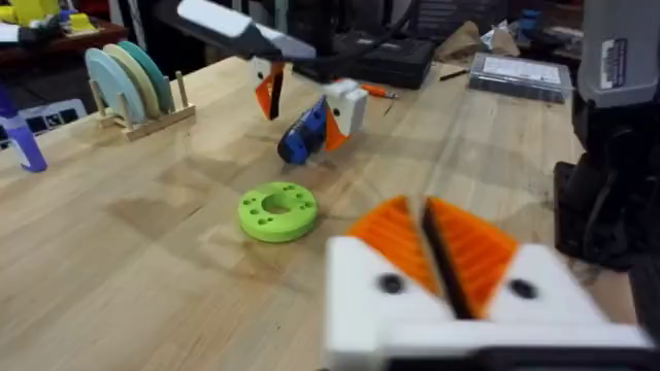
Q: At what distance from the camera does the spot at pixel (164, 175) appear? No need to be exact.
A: 49 cm
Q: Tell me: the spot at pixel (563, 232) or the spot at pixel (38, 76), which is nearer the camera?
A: The spot at pixel (563, 232)
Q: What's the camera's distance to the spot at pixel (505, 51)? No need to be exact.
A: 122 cm
